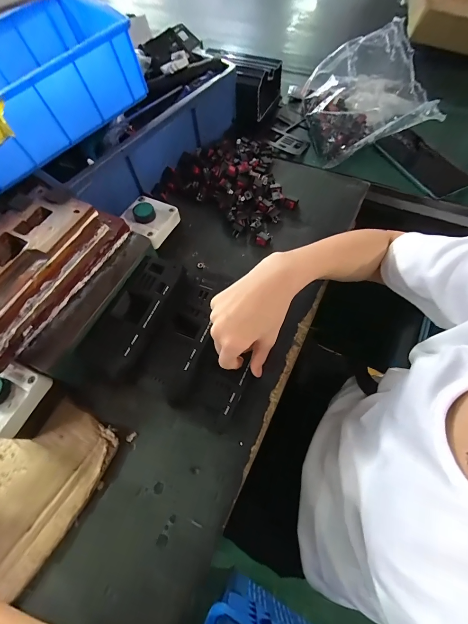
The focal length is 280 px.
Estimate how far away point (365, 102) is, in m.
0.45
